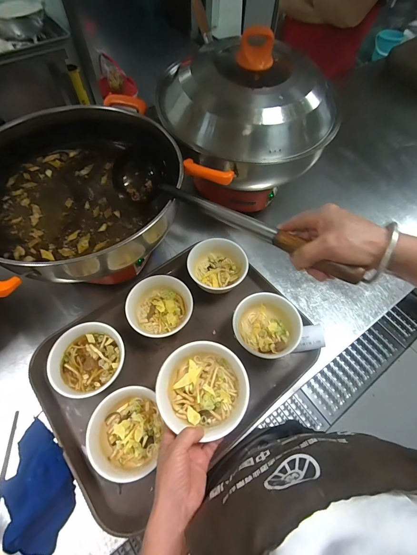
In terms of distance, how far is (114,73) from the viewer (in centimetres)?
189.9

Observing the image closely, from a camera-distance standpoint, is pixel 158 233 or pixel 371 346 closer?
pixel 158 233

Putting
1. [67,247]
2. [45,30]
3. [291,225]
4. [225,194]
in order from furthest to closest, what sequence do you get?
[45,30], [225,194], [67,247], [291,225]

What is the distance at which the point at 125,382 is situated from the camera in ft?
1.740

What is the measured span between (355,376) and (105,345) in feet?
4.402

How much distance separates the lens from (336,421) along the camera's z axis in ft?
4.195

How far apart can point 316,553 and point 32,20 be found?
1.871 metres

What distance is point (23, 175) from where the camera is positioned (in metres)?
0.604

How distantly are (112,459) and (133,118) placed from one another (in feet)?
2.112

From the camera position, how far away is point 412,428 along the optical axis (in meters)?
1.296

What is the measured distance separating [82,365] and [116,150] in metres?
0.485

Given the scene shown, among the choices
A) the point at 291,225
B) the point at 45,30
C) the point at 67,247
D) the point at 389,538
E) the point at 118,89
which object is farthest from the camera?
the point at 118,89

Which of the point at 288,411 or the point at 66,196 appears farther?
the point at 288,411

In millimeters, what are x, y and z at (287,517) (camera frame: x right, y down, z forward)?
(62, 187, 212)

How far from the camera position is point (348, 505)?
202 mm

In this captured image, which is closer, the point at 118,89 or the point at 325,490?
the point at 325,490

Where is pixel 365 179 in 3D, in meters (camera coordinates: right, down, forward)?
(0.492, -0.307, 0.851)

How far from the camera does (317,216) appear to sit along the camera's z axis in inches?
11.69

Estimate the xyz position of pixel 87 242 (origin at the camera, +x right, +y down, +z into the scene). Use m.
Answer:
(-0.230, -0.068, 0.519)

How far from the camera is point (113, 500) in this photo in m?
0.449

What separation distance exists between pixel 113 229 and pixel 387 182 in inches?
33.01

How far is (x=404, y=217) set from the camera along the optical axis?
798 millimetres

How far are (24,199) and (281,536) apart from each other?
2.214 feet
